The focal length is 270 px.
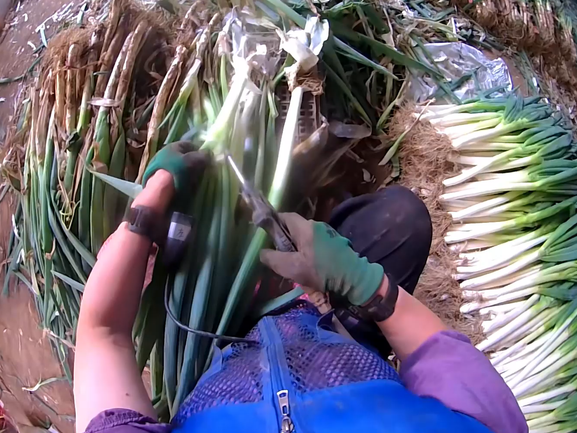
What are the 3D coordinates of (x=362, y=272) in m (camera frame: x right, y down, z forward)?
(0.091, 0.066, 0.308)

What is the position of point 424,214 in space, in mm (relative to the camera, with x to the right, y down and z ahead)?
(229, -7, 407)

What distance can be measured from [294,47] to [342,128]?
0.343 metres

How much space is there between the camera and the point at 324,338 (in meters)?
0.274

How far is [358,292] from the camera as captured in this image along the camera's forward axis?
30.5 cm

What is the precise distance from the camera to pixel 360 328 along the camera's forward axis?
35.2cm

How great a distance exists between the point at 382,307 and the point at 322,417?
0.169 meters

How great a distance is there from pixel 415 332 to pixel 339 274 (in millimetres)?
143

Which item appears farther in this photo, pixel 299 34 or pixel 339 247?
pixel 299 34

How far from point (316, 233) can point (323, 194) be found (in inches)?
20.85

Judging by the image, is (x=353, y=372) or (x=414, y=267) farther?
(x=414, y=267)

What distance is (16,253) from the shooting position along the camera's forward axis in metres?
0.786

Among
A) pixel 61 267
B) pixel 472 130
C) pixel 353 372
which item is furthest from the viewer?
pixel 472 130

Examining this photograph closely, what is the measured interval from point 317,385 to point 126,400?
17.9 cm

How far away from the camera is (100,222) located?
18.90 inches

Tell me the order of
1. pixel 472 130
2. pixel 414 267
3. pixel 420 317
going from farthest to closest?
pixel 472 130
pixel 414 267
pixel 420 317

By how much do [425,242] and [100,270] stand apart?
19.10 inches

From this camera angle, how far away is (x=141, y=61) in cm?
55.1

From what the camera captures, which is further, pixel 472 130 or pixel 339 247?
pixel 472 130

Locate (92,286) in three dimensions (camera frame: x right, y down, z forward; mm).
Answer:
(-229, 79, 242)

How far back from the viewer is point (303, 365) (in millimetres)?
240

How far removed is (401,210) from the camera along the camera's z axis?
0.401 metres

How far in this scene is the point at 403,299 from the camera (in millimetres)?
317
